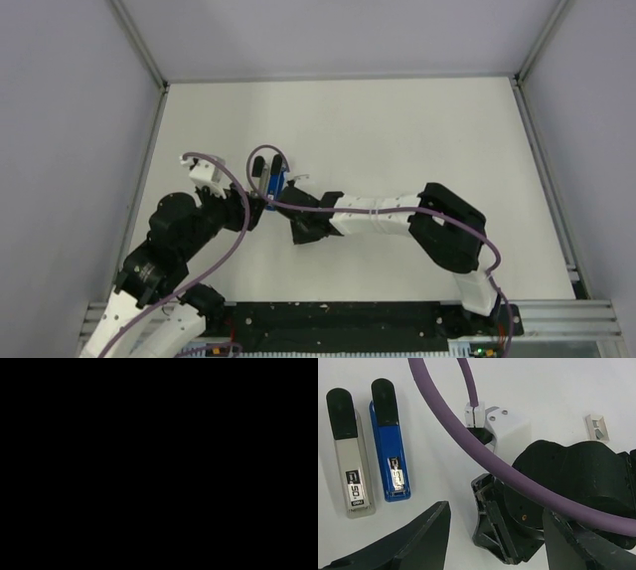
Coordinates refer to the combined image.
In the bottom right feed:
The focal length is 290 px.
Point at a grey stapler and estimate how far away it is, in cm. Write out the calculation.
Position in the image: (350, 464)
Edge pixels: (338, 388), (362, 515)
Span in the image = √((362 - 338)² + (515 - 388)²) = 129 px
True span ≈ 15.0 cm
Distance from the camera = focal length × true span / span in the image = 290 × 15.0 / 129 = 33.7 cm
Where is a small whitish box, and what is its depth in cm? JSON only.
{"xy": [597, 428], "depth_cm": 52.4}
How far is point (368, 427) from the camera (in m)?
0.391
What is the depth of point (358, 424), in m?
0.352
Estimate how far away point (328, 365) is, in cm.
40.3
